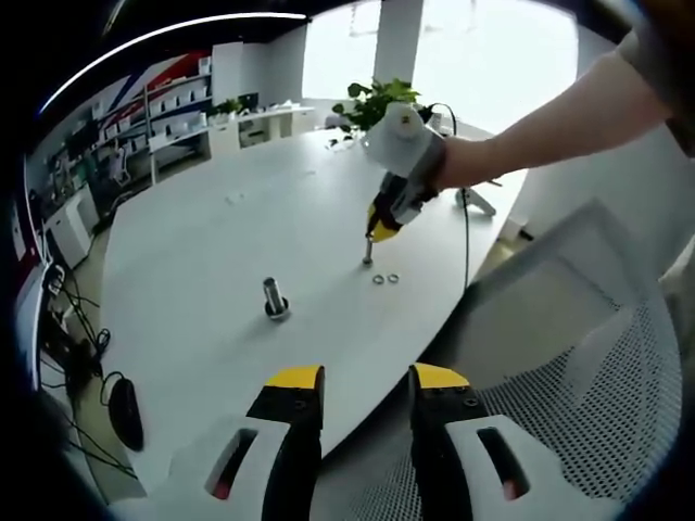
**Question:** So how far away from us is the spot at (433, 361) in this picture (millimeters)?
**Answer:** ~286mm

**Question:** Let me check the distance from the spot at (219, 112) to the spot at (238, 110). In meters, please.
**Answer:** ~0.296m

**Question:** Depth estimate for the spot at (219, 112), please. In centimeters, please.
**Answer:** ~234.6cm

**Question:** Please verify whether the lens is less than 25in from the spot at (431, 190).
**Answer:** Yes

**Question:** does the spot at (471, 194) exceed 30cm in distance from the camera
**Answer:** Yes

